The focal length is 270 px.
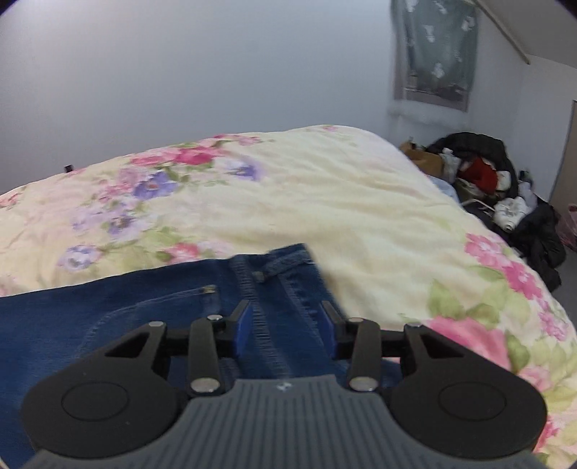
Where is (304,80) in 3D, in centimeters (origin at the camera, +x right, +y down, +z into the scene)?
(12.2, -105.2, 150.7)

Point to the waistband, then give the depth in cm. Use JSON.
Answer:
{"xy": [289, 260], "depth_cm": 26.8}

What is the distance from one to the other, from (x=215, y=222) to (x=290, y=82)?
59.92 inches

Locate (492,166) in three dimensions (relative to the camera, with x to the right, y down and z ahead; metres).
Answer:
(1.511, -0.569, 1.493)

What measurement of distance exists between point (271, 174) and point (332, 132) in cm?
25.6

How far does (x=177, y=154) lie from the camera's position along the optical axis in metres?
0.61

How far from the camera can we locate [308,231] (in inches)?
13.12

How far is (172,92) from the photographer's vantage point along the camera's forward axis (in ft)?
4.53

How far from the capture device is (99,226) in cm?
36.9

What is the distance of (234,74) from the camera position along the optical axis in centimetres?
140.3

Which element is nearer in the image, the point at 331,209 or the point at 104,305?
the point at 104,305

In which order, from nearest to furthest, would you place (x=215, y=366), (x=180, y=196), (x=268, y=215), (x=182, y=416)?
(x=182, y=416) < (x=215, y=366) < (x=268, y=215) < (x=180, y=196)

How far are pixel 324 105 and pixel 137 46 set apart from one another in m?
1.29

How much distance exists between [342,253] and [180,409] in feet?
0.88

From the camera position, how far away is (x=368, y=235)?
32.2cm

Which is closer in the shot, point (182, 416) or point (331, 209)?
point (182, 416)

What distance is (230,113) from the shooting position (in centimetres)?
153.8

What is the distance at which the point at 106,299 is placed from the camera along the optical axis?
0.25m
